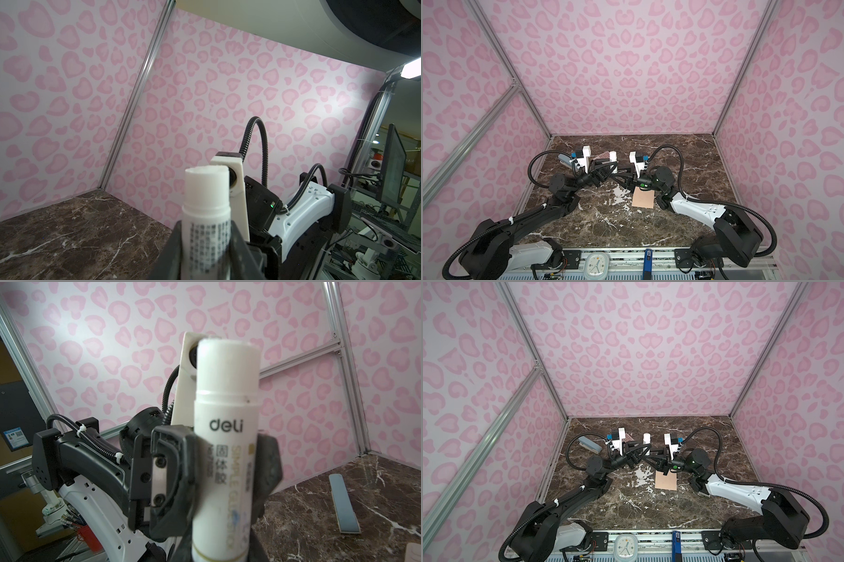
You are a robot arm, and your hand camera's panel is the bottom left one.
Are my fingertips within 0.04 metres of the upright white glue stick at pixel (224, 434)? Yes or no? No.
